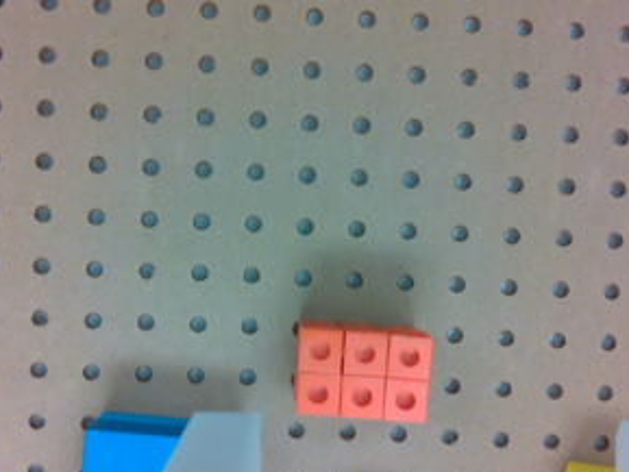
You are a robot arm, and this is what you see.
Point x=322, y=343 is 3 centimeters above the tabletop.
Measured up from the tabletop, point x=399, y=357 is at 4 centimeters.
